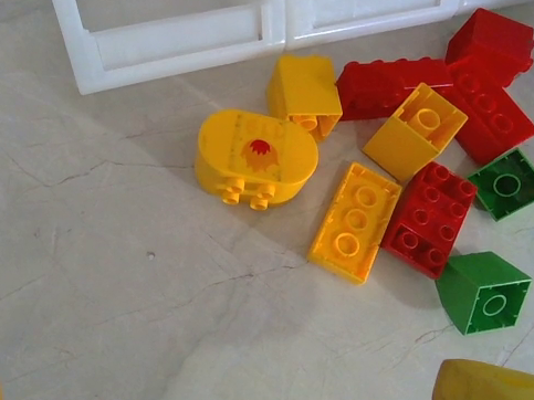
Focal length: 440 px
Question: If the green cube located at column 482, row 291 got shoved toward the yellow brick located at column 345, row 246, would it move to the right from the camera's view?
Answer: No

Question: As the camera sees it, are both 'the gripper isn't left of the yellow brick located at column 345, row 246' and 'the yellow brick located at column 345, row 246 isn't right of the gripper' true?
Answer: No

